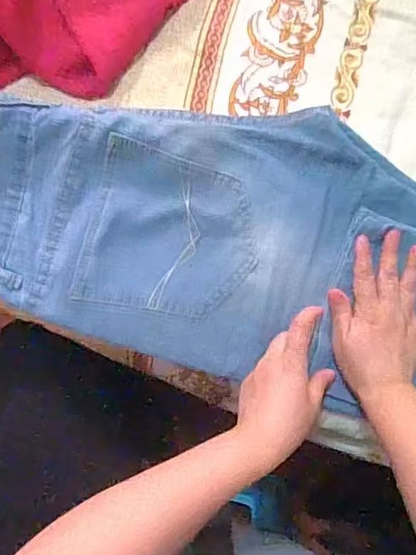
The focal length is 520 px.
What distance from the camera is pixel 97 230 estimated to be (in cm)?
50.8

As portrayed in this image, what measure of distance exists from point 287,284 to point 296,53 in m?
0.24

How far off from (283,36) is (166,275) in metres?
0.27

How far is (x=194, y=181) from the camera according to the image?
511 millimetres

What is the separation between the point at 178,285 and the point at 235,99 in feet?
0.65

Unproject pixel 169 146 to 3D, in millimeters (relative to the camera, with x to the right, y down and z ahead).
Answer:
(-36, -123, 509)

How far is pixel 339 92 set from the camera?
0.54 metres

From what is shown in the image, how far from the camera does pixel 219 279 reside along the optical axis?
1.663 ft

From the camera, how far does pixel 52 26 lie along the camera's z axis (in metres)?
0.52

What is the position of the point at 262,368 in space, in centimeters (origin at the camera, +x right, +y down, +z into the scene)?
(5.0, 8.5, 47.7)

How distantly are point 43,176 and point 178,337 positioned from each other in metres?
0.20

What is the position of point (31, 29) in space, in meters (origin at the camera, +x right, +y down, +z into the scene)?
(-0.172, -0.239, 0.527)

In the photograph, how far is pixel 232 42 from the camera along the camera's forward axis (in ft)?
1.79

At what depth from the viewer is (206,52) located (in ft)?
1.80

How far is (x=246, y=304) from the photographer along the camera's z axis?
1.667 feet

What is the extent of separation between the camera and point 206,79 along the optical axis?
54.3 cm

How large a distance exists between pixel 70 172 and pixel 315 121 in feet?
0.78

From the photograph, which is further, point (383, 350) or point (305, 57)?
point (305, 57)

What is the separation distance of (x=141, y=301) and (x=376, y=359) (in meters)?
0.23
